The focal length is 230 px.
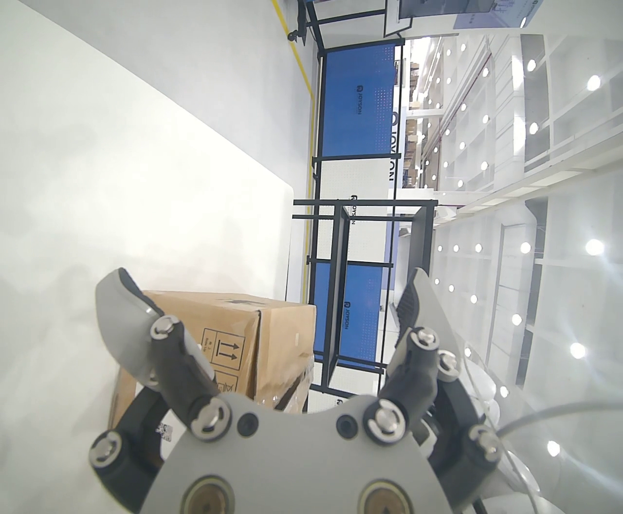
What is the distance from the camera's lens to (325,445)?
5.3cm

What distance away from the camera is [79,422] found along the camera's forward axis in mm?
209

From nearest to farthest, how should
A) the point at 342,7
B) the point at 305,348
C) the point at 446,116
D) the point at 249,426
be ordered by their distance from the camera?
the point at 249,426 → the point at 305,348 → the point at 342,7 → the point at 446,116

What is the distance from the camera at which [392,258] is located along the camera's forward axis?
309.9 centimetres

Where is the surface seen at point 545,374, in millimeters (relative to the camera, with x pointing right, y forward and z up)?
(3662, 3132, -1670)

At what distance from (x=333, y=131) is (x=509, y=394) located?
5063 mm

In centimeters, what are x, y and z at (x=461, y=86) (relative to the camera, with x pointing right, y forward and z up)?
(295.9, 395.0, 315.7)

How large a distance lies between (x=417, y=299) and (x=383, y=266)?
10.404ft

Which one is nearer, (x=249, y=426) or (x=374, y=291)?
(x=249, y=426)

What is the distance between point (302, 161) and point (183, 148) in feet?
8.89

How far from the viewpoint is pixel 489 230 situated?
4301 mm

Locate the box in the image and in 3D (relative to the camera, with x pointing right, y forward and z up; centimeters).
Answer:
(232, 335), at (-6.5, 23.4, -7.5)

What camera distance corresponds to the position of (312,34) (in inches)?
106.68

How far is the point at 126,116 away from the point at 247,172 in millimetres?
258

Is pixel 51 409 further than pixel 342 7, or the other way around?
pixel 342 7

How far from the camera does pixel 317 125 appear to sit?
126.07 inches

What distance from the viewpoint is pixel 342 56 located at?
116.09 inches

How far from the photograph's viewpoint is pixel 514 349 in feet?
12.10
